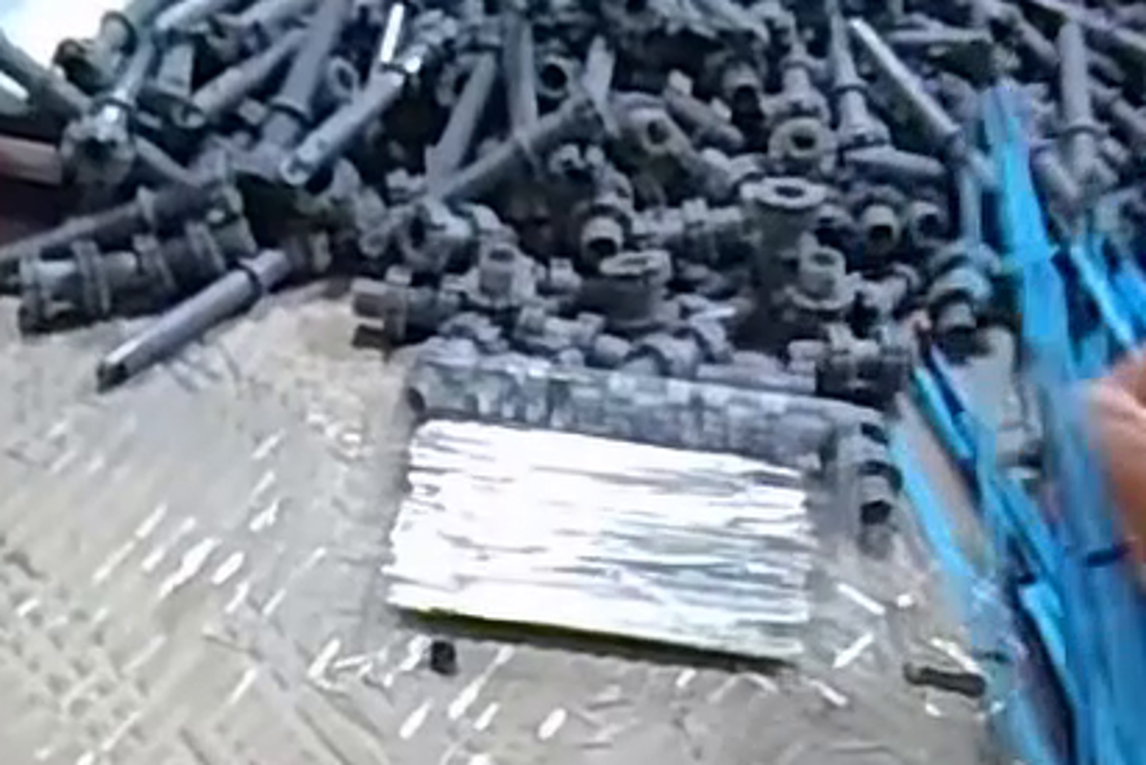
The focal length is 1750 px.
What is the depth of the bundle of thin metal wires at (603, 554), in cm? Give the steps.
Edge pixels: (395, 511), (818, 567)
Real size ≈ 13.0 cm
Size in the image = sqrt((818 - 395)^2 + (567 - 511)^2) = 427 px
Depth = focal length * real size / size in the image = 1750 * 13.0 / 427 = 53.3 cm
